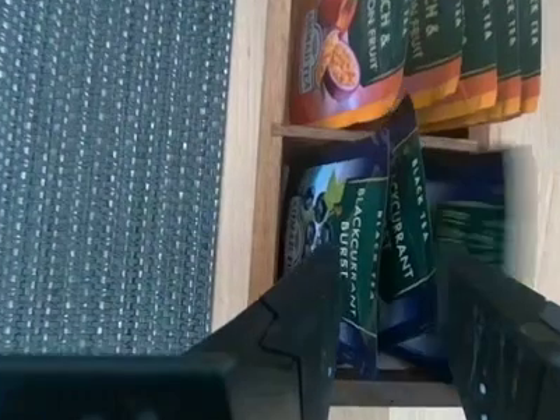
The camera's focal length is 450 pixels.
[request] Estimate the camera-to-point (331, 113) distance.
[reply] 15.6 centimeters
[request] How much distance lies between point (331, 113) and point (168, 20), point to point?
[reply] 9.4 centimeters
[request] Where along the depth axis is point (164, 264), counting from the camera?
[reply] 19.4 centimeters
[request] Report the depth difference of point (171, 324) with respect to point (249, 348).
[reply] 12.9 centimeters
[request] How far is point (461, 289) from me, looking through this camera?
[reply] 8.3 centimeters
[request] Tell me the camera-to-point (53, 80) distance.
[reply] 20.0 centimeters
